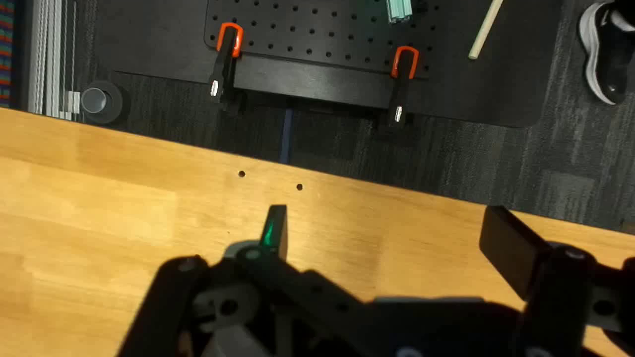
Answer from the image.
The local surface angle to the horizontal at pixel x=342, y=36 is 1°.
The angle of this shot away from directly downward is 6°.
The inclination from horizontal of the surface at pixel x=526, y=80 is 1°.
